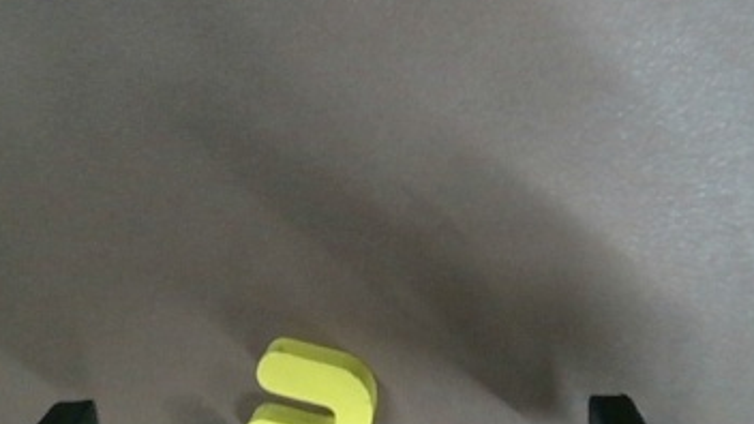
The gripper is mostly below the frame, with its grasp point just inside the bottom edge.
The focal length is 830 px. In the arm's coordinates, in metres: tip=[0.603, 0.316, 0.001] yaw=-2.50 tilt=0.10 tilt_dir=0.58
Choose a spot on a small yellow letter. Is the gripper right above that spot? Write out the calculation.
Small yellow letter: pixel (309, 405)
Spot straight below the gripper: (346, 409)
Gap right in the picture ≈ -0.008 m
Gap up in the picture ≈ -0.001 m
Picture right, in the arm's axes = (cos(yaw), sin(yaw)) = (cos(-2.50), sin(-2.50)) = (-0.801, -0.598)
Picture up, in the arm's axes = (-sin(yaw), cos(yaw)) = (0.598, -0.801)
Move = gap right × picture right + gap up × picture up = -0.008 × (-0.801, -0.598) + (-0.001) × (0.598, -0.801) = (0.006, 0.006) m
Goal = tip + move = (0.603, 0.316) + (0.006, 0.006) = (0.609, 0.322) m
Length of the move = √(0.006² + 0.006²) = 0.008 m
Lined up (within 0.02 m)? 0.008 < 0.02, so yes
